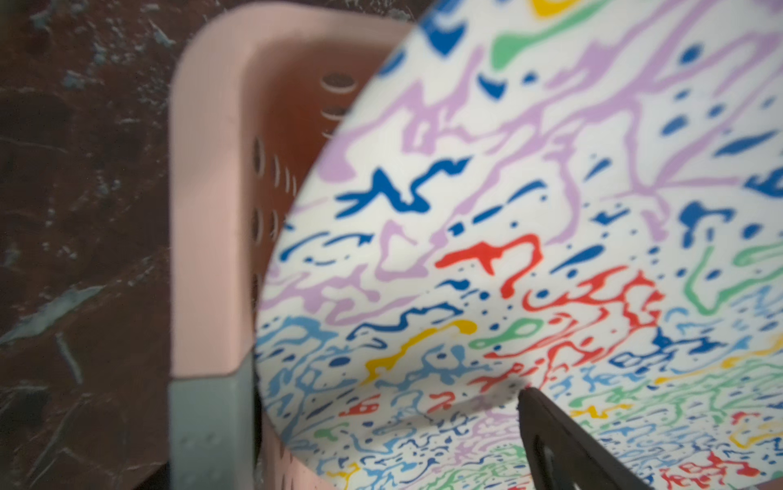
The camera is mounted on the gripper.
Tell me if the plate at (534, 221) is further right than the fingers. (yes/no) Yes
Gripper vs the plate in the camera picture: move up or move down to point straight at it? Up
